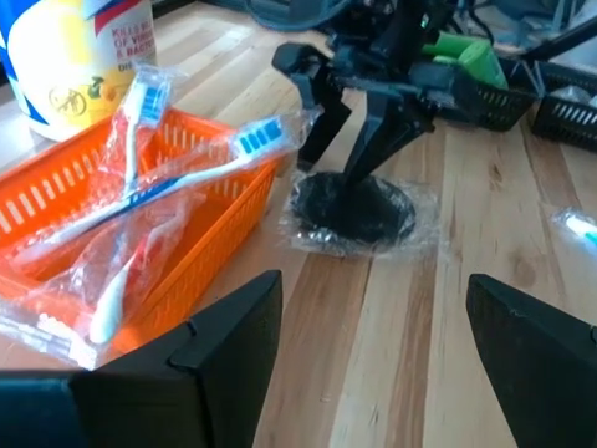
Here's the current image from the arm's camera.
[request] Is it point (x=514, y=79) or point (x=189, y=174) that's farther from the camera?
[reply] Point (x=514, y=79)
[request] Is it point (x=182, y=141) or point (x=304, y=413) that's farther from the camera?
[reply] Point (x=182, y=141)
[request] Is it point (x=245, y=55) or point (x=350, y=244) that's farther from the camera?
[reply] Point (x=245, y=55)
[request] camera to point (x=567, y=250) distance pls
Roughly is fine. Don't use digits.
[reply] Thirty centimetres
